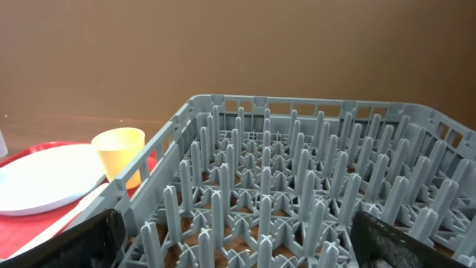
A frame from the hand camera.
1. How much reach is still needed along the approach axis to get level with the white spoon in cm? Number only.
15.9
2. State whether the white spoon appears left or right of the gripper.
left
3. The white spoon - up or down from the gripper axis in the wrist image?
down
